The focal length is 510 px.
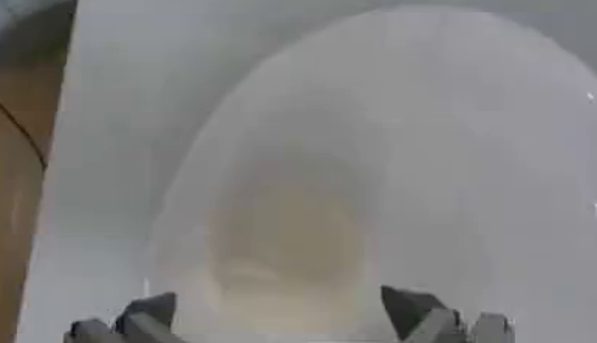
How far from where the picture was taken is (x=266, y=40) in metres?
0.28

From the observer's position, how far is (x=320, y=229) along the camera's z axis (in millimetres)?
283

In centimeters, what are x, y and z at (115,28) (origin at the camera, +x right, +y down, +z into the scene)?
(-9.7, -7.6, 26.1)

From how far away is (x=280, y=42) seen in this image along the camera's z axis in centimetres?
28.3

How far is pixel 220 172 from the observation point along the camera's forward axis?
258 mm

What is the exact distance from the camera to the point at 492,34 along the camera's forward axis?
285 millimetres

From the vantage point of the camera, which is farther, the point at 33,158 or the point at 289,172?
the point at 33,158

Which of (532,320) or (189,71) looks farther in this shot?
(532,320)

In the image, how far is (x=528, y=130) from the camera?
1.005ft

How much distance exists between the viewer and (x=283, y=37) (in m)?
0.28

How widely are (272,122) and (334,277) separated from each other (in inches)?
3.70

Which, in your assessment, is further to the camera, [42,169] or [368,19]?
[42,169]

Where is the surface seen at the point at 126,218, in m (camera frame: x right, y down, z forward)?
(-0.093, 0.025, 0.265)

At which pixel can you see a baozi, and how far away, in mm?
(286, 249), 278 mm

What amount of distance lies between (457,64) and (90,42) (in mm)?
199

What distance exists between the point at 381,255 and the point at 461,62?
0.12 m

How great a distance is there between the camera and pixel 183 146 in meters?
0.27

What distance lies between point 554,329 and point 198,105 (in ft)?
0.83
